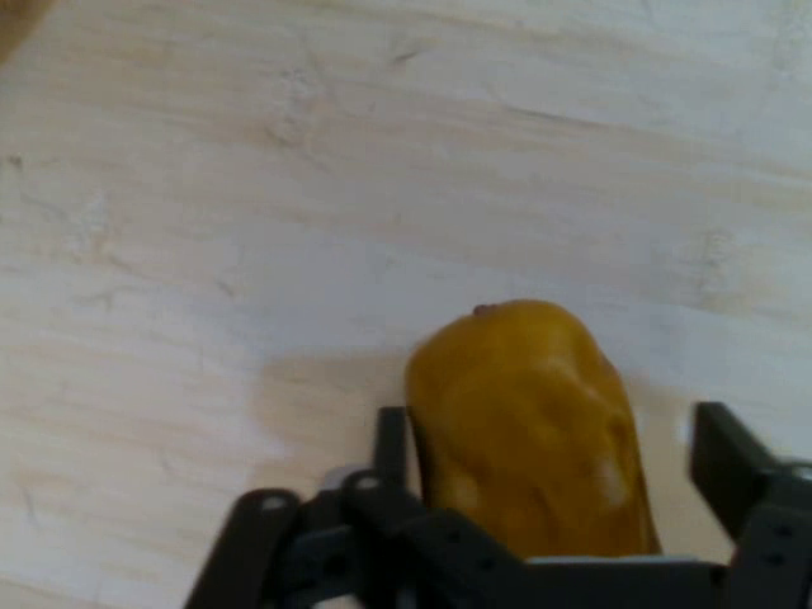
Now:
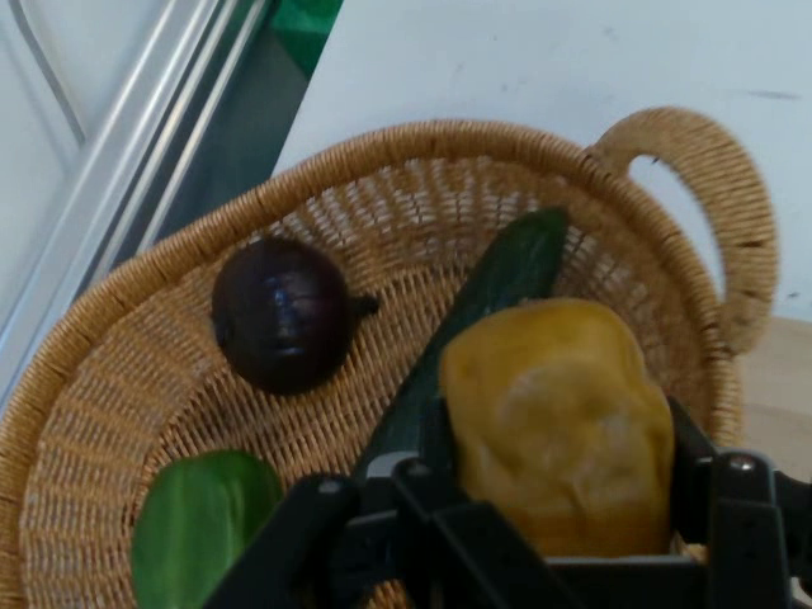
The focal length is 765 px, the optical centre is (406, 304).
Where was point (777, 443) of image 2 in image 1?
out of view
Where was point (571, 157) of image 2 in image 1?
out of view
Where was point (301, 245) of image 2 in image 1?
out of view
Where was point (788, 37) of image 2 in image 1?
out of view
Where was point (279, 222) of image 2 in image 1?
out of view
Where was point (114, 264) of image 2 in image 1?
out of view
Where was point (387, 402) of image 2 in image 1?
out of view
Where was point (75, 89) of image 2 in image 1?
out of view
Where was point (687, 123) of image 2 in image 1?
out of view
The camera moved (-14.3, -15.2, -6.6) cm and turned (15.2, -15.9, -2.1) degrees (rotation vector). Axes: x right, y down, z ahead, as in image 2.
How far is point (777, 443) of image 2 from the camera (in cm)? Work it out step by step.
Same point in image 1: out of view, so can't triangulate
Depth ≈ 35.1 cm
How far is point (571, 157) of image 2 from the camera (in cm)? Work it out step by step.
Same point in image 1: out of view, so can't triangulate
Depth ≈ 34.9 cm
